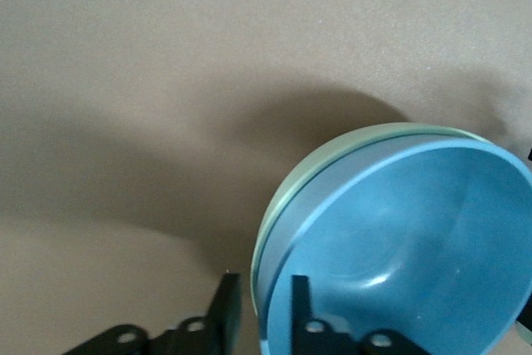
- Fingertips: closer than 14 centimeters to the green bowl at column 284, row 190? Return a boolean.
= True
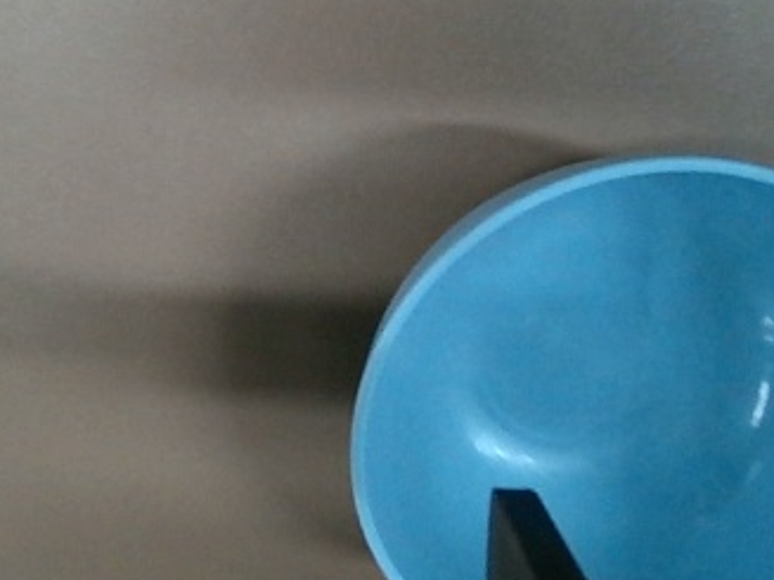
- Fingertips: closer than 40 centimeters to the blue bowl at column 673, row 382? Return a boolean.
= True
